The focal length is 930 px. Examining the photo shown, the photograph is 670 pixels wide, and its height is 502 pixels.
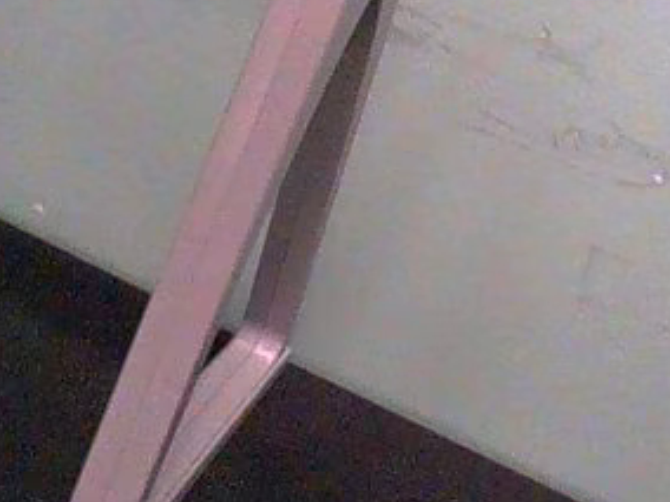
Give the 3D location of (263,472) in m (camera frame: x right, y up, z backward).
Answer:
(-0.029, -0.090, -0.376)

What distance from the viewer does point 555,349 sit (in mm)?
421

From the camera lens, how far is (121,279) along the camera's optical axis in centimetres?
46.5

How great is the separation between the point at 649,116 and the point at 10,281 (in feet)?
0.95

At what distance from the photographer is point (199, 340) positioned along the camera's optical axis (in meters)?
0.28

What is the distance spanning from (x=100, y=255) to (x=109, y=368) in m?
0.09

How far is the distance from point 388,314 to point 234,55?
0.453 feet

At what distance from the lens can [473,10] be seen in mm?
382

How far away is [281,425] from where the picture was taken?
408 millimetres

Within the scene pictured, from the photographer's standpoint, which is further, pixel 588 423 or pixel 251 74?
pixel 588 423

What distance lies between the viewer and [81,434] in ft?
1.17

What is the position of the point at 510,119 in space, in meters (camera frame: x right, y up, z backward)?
(0.074, 0.056, -0.393)

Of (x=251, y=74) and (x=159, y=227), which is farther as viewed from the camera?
(x=159, y=227)

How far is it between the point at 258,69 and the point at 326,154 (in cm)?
9.3

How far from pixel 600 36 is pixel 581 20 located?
0.40 inches

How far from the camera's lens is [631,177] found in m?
0.39

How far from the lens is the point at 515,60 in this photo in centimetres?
38.5

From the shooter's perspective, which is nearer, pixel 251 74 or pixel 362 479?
pixel 251 74

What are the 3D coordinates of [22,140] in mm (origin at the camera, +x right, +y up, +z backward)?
(-156, 55, -465)

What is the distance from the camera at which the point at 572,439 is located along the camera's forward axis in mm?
432

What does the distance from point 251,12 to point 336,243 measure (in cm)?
11.0
